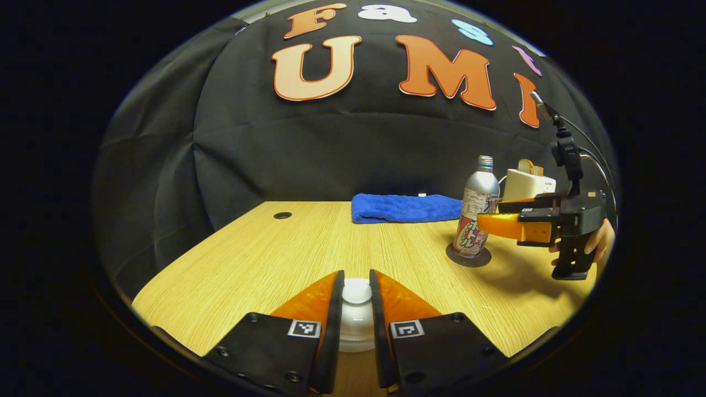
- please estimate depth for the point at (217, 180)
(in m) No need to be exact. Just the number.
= 0.53
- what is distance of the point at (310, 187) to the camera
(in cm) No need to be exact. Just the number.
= 61
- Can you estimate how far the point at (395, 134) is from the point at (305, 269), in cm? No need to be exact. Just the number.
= 48
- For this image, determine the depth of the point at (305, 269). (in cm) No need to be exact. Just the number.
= 26
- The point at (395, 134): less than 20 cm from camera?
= no
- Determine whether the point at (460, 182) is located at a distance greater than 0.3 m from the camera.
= yes
